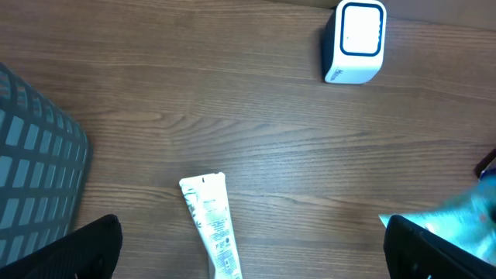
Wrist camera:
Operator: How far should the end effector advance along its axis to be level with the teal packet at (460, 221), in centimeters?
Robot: About 11.6 cm
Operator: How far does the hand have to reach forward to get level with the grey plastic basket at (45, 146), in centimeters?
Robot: About 16.5 cm
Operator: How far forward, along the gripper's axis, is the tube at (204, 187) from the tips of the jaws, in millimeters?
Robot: About 244 mm
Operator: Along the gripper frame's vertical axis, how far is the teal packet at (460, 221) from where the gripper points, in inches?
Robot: Down 4.3 in
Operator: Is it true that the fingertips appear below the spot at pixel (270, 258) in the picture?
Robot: No
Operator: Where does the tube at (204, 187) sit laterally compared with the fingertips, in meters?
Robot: Left 0.069 m
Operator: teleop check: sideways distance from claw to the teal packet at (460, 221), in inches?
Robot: Right 8.2 in
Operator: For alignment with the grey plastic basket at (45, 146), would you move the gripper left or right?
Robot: Left
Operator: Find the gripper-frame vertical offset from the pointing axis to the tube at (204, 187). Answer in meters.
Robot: Down 0.162 m
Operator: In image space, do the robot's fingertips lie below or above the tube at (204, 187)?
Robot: Below
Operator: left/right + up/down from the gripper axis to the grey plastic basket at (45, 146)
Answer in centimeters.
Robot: Left 21.8 cm / down 5.1 cm
